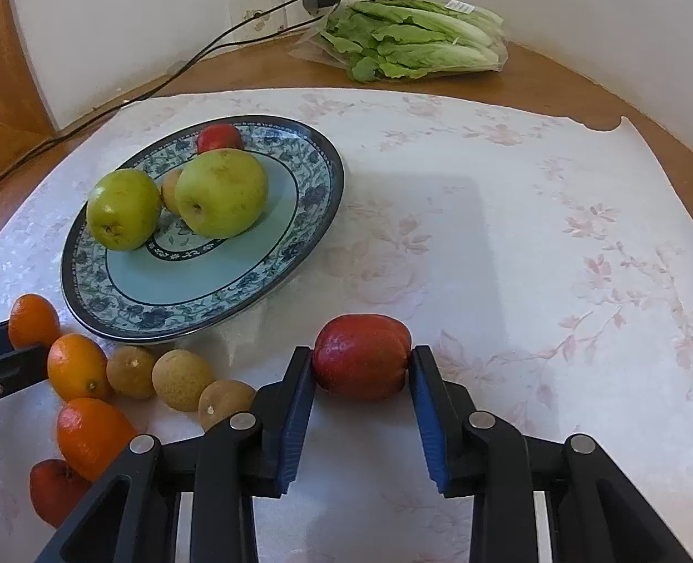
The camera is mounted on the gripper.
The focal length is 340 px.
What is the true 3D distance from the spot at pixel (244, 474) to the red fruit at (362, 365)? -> 5.1 centimeters
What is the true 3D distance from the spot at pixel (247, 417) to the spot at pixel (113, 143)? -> 33.4 centimeters
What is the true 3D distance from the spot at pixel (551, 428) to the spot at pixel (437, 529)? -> 5.7 centimeters
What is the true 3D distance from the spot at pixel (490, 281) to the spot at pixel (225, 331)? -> 12.0 centimeters
